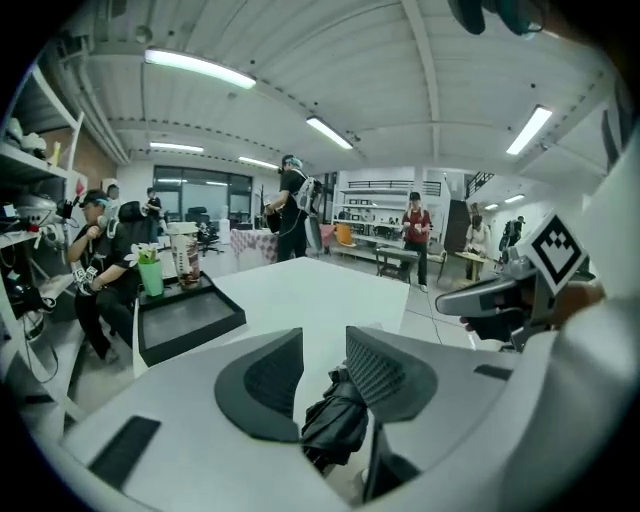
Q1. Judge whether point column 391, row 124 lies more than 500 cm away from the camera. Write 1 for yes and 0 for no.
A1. 0

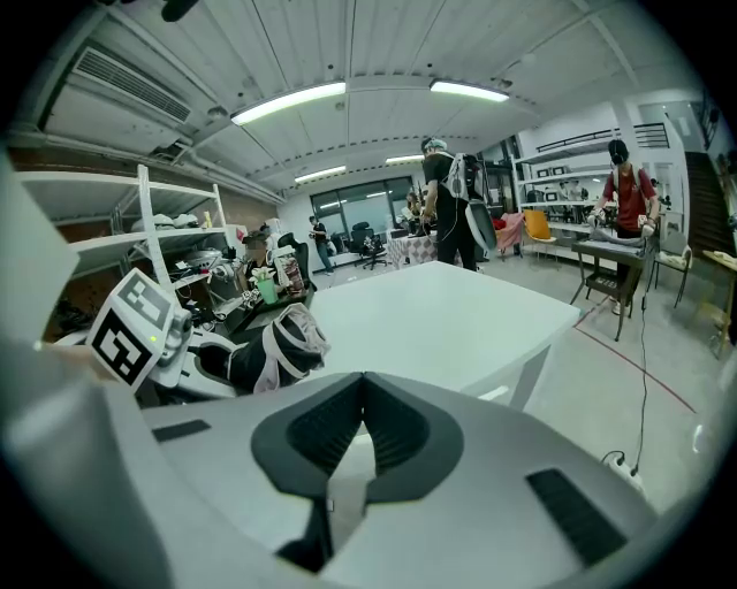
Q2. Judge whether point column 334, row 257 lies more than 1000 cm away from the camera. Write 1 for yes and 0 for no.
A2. 0

